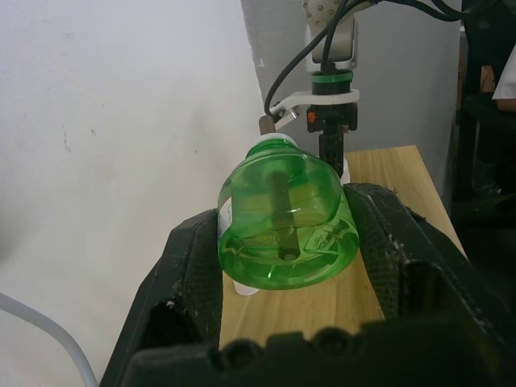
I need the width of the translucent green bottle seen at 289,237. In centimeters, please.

Approximately 4.0 cm.

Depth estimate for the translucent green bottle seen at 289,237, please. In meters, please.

Approximately 0.094 m.

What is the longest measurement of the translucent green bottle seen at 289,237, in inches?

Approximately 2.3 in.

